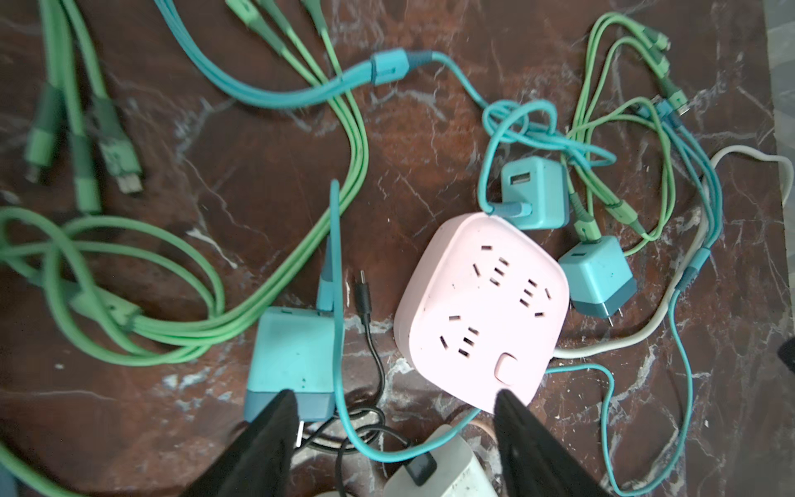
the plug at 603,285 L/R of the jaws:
right
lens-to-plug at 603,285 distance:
19.9cm
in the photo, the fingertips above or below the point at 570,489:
above
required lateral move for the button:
right
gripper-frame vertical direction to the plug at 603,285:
down
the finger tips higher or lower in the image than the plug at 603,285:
lower
